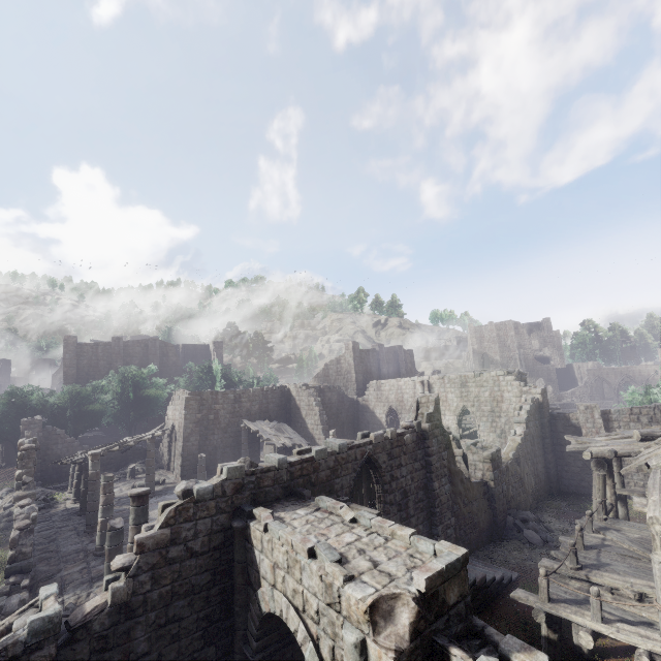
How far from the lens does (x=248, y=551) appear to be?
8398 mm

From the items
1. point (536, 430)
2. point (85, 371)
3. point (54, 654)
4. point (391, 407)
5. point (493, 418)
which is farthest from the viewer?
point (85, 371)

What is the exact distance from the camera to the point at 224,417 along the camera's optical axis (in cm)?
2912

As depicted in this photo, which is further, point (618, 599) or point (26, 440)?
point (26, 440)

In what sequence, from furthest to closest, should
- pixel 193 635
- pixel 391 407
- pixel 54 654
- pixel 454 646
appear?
pixel 391 407 → pixel 193 635 → pixel 54 654 → pixel 454 646

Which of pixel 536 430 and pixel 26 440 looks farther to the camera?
pixel 536 430

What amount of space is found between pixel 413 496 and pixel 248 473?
8041mm

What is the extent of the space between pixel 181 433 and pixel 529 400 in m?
26.9

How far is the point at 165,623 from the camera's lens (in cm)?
756

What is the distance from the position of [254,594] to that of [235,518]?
174cm

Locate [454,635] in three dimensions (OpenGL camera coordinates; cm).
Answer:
(204, -501, -543)

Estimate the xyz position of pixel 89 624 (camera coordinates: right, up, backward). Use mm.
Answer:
(-4894, -5963, -6707)

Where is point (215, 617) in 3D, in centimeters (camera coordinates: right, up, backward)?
(-287, -715, -825)

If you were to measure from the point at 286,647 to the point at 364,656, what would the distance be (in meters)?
4.60

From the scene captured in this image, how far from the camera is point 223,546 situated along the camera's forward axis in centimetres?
865

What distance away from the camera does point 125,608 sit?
712 centimetres

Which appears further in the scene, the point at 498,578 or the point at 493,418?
the point at 493,418

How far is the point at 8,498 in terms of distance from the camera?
74.9 ft

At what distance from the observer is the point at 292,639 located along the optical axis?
8.20 metres

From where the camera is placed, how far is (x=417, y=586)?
209 inches

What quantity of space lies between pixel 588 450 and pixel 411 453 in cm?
718

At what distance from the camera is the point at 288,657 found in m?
8.20

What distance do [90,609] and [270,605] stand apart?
144 inches
